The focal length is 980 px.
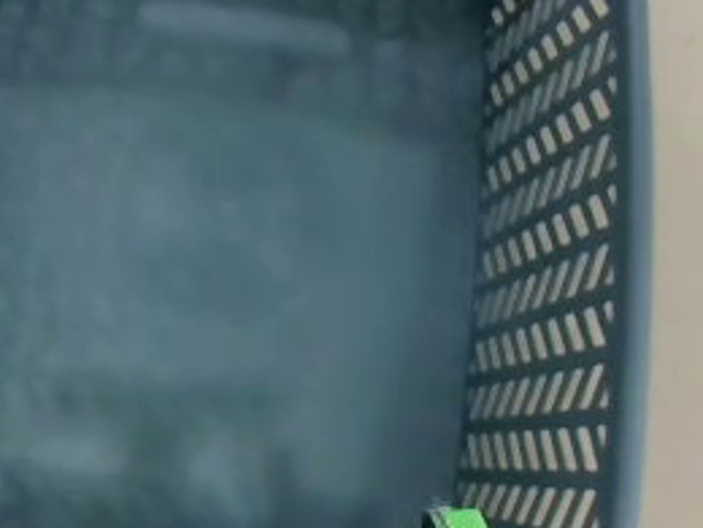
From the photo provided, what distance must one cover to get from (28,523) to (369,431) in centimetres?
13.1

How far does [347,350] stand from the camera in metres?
0.371

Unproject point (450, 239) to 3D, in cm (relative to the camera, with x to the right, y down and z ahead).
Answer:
(3.9, -1.0, 38.9)

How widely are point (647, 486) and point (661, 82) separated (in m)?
0.178

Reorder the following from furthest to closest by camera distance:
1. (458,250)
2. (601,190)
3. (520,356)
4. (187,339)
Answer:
(458,250) → (187,339) → (520,356) → (601,190)

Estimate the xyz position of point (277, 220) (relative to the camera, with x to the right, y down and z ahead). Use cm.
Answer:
(-2.8, -1.6, 37.4)

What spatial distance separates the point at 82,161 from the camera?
0.362 meters

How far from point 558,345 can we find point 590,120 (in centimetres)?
7.1

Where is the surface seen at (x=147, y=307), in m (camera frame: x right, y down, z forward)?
(-0.075, 0.016, 0.357)

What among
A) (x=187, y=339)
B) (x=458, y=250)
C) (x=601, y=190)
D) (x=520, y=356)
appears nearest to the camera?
(x=601, y=190)

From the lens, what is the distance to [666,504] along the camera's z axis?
1.292 ft

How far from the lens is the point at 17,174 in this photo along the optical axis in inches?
13.98

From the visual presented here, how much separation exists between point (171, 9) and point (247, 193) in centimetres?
8.2

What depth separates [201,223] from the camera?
367 mm

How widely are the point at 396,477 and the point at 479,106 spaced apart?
0.153 metres

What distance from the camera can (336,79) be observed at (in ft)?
1.283

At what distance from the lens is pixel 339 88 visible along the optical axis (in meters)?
0.390

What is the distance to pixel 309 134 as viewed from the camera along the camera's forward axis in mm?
384

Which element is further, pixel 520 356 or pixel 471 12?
pixel 471 12

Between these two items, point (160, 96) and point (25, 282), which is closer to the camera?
point (25, 282)

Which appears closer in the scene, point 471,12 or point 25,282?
point 25,282

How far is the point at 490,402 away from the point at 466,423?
2.3 cm

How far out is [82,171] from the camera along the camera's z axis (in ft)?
1.185
